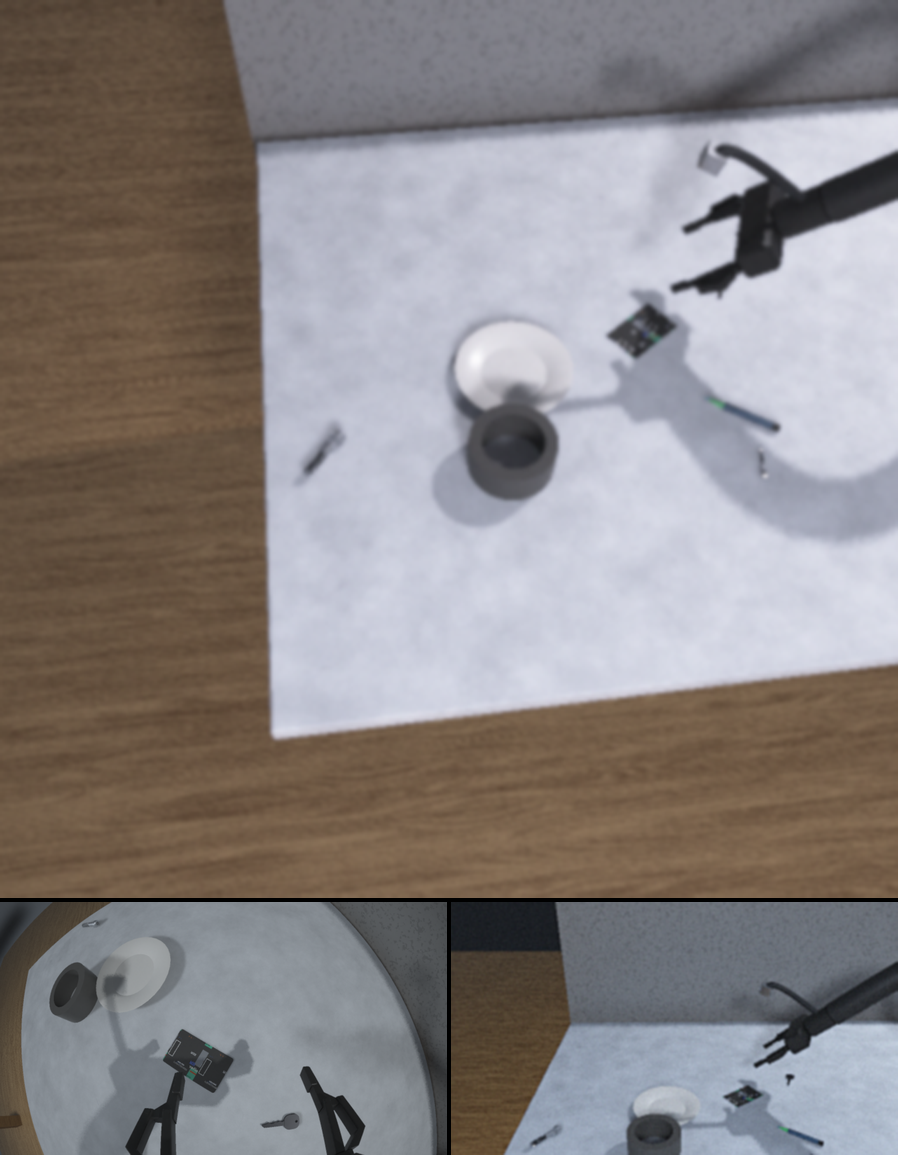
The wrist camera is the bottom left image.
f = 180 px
[INFO] the card at (198,1061) camera depth: 0.241 m.
[INFO] pixel (78,1084) camera depth: 0.239 m.
[INFO] the plate at (133,974) camera depth: 0.279 m.
